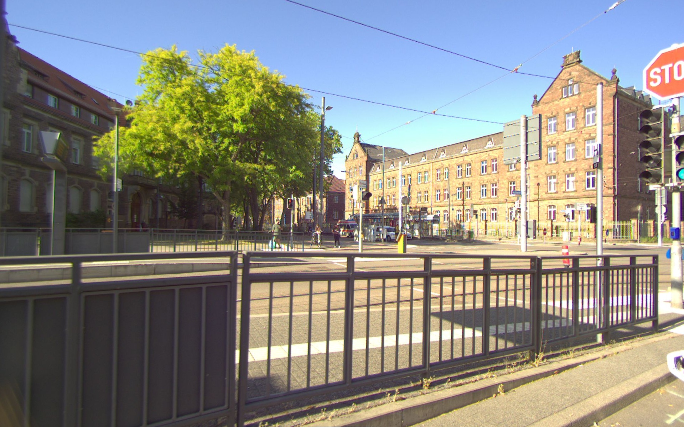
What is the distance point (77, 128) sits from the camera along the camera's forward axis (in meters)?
35.6

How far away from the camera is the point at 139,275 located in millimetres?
9185

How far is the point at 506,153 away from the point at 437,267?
1170cm

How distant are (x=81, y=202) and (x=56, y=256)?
106 feet

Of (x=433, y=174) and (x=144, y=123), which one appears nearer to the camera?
(x=144, y=123)

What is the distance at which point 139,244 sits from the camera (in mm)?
11655

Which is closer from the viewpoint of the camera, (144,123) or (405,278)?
(405,278)

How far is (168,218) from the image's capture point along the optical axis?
180 feet

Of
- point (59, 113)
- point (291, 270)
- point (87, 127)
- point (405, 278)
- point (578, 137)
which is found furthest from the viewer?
point (578, 137)

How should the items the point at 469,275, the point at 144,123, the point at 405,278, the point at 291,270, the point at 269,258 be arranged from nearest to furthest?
1. the point at 405,278
2. the point at 469,275
3. the point at 291,270
4. the point at 269,258
5. the point at 144,123

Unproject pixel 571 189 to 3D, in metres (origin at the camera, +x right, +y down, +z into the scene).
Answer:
(28.99, -3.24, 44.79)

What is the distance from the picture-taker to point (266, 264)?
11.5 m

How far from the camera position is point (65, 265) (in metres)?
8.77

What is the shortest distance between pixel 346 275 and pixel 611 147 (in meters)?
45.8

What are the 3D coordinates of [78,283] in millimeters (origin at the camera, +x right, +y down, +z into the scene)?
(-6143, 1500, 8102)

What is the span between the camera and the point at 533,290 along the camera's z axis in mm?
7606

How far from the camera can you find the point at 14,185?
2820 cm

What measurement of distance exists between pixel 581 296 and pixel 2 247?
14.7 meters

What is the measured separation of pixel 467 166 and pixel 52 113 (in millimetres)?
55929

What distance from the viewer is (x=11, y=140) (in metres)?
27.9

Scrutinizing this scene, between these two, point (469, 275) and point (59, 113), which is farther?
point (59, 113)

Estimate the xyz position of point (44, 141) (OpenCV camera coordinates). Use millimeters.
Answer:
(-7678, -1843, 8977)

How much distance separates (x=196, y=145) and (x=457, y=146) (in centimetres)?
5065
